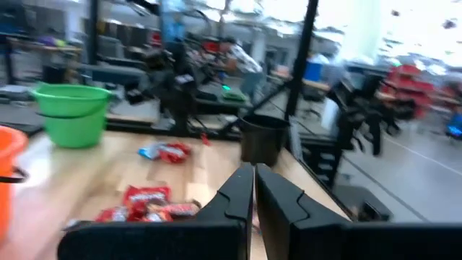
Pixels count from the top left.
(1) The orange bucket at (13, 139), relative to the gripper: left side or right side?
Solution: Left, no doubt.
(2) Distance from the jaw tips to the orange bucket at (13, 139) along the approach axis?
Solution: About 17.3 cm along the axis.
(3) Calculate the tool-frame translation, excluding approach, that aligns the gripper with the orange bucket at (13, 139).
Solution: Go 28.7 cm left and 5.3 cm down.
